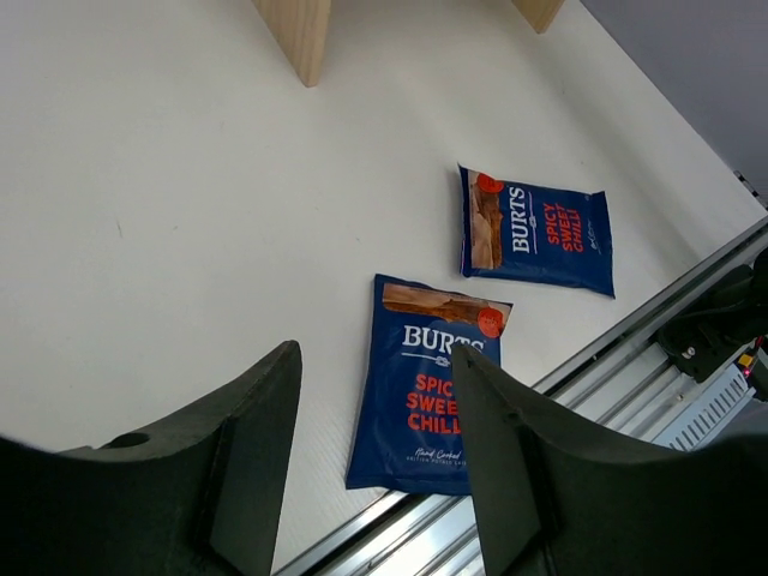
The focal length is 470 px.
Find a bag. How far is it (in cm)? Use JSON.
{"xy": [409, 450], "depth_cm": 38.1}
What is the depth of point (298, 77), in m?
0.54
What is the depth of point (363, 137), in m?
0.53
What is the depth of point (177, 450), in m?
0.06
